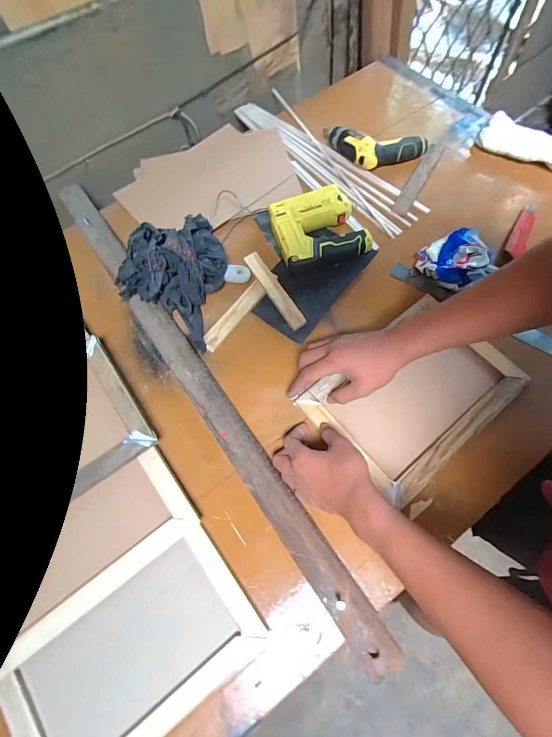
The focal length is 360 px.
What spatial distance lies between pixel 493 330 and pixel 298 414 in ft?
0.919

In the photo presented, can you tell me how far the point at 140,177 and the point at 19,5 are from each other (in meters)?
0.272

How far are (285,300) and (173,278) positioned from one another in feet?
0.635

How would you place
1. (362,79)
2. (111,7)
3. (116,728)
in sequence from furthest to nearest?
(362,79) > (111,7) > (116,728)

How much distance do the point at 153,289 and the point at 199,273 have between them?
78 mm

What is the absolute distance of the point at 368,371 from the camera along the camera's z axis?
485 mm

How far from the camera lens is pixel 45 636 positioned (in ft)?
1.450

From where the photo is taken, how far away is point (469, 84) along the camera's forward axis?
5.237 feet

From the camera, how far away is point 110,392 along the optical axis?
544 mm

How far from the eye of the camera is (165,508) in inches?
19.51

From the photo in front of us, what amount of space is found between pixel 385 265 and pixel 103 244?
1.696 feet

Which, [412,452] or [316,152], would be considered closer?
[412,452]

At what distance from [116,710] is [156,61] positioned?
1010 millimetres

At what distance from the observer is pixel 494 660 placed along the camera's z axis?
0.264 metres

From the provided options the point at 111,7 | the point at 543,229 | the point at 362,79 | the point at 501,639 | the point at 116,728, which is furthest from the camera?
the point at 362,79

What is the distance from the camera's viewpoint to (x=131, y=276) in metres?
0.596

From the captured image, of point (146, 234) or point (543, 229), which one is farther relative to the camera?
point (543, 229)

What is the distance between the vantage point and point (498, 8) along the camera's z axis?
1350mm

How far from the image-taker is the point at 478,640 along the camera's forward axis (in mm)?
273

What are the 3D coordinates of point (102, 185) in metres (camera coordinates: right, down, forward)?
(-0.360, -0.380, 0.755)

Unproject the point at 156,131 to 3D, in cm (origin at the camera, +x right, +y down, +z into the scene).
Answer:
(-24.8, -49.2, 75.5)

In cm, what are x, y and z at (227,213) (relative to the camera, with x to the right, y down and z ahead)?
(-9.4, -29.5, 69.6)

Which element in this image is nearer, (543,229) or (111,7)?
(111,7)
